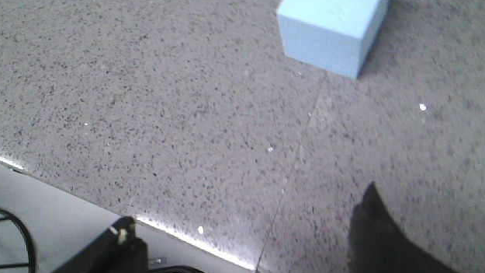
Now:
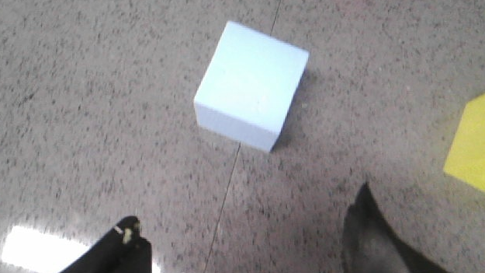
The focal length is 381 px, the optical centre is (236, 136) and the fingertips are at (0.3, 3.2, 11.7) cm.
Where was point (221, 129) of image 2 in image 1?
[306, 52]
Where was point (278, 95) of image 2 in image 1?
[361, 2]
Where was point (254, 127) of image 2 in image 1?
[334, 34]
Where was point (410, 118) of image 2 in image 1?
out of view
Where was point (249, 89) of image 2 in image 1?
out of view
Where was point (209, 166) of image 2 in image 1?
[294, 92]
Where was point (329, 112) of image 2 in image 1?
[425, 39]
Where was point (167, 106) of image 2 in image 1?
[257, 39]
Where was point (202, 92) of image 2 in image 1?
[284, 4]
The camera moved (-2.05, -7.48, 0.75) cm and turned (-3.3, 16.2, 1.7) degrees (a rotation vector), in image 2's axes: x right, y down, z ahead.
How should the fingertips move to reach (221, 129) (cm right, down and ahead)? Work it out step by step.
In image 1: (306, 52)
Lens distortion: small
Corrected for the turn = (306, 52) rotated by (3.3, -16.2, -1.7) degrees = (195, 29)
Shift in y = 29 - 129 = -100 px
Pixels from centre = 29 - 136 = -107 px
Depth = (focal length * move down - pixels from centre * move ahead) / shift = (381 * (-7.48) - (-107) * 0.75) / (-100) = (-2849.88 - (-80.25)) / (-100) = -2769.63 / (-100) = 27.7 cm
Right of the camera = (x - centre x) * depth / focal length = (221 - 236) * 27.7 / 381 = -1.1 cm
Down from the camera = (y - centre y) * depth / focal length = (129 - 136) * 27.7 / 381 = -0.5 cm
From the fingertips = (right, down, depth) - fingertips = (-1.1, -0.5, 27.7) - (0.3, 3.2, 11.7) = (-1.4, -3.7, 16.0) cm
Would closing now pinch that exact spot? no
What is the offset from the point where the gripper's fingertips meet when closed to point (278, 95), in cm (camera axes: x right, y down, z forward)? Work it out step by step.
In image 1: (361, 2)
Lens distortion: small
Corrected for the turn = (361, 2) rotated by (3.3, -16.2, -1.7) degrees = (246, -18)
Shift in y = -18 - 95 = -113 px
Pixels from centre = -18 - 136 = -154 px
Depth = (focal length * move down - pixels from centre * move ahead) / shift = (381 * (-7.48) - (-154) * 0.75) / (-113) = (-2849.88 - (-115.5)) / (-113) = -2734.38 / (-113) = 24.2 cm
Right of the camera = (x - centre x) * depth / focal length = (278 - 236) * 24.2 / 381 = 2.7 cm
Down from the camera = (y - centre y) * depth / focal length = (95 - 136) * 24.2 / 381 = -2.6 cm
From the fingertips = (right, down, depth) - fingertips = (2.7, -2.6, 24.2) - (0.3, 3.2, 11.7) = (2.4, -5.8, 12.5) cm
Would closing now pinch that exact spot? no
